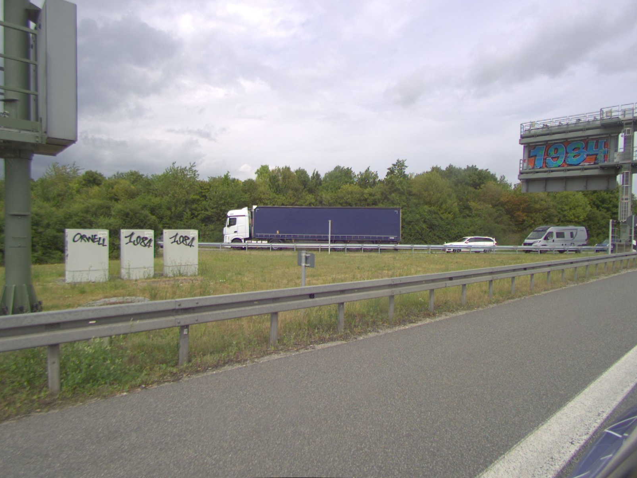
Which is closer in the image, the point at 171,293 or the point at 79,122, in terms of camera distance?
the point at 79,122

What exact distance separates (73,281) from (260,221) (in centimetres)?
2523

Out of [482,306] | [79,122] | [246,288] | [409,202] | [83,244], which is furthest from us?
[409,202]

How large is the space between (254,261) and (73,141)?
17285 mm

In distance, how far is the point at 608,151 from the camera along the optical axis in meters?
33.1

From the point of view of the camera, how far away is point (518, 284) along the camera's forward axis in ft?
39.5

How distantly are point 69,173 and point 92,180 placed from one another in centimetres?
811

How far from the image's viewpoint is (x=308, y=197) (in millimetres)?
46558

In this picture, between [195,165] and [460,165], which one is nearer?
[195,165]

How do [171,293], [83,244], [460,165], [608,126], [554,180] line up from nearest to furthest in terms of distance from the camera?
[171,293], [83,244], [608,126], [554,180], [460,165]

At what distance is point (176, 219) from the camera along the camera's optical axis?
47.1m

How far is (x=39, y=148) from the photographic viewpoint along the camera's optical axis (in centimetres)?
487

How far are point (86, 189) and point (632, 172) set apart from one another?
205 feet

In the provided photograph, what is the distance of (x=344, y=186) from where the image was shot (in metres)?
50.0

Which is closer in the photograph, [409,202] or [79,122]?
[79,122]

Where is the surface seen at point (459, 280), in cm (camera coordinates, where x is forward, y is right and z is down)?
(873, 305, 86)

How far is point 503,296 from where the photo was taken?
33.2 ft

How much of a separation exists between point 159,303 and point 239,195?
1458 inches

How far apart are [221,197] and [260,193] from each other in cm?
451

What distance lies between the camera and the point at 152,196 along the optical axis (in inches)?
1862

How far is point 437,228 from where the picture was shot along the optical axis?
44155 mm

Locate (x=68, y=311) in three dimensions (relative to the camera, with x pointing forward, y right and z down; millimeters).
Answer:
(7784, -5070, 1409)

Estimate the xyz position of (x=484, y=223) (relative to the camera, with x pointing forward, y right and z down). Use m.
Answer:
(45.49, 18.66, -1.71)
